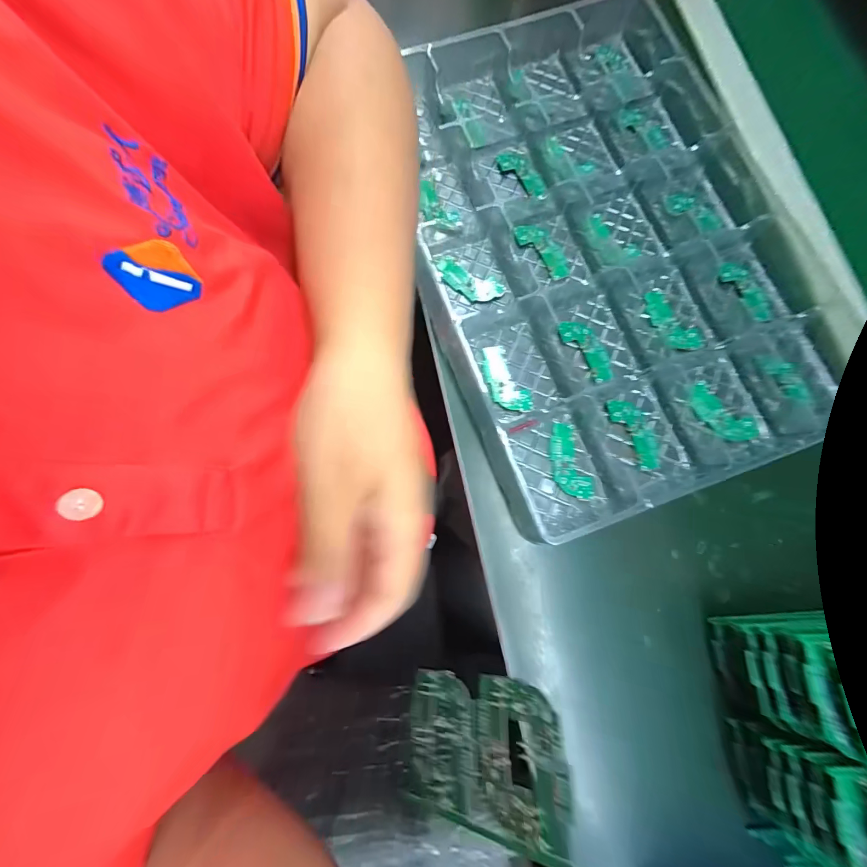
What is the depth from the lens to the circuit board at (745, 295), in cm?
32.5
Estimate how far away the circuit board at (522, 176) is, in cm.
35.2
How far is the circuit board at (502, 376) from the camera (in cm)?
31.0
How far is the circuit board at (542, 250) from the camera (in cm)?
33.3
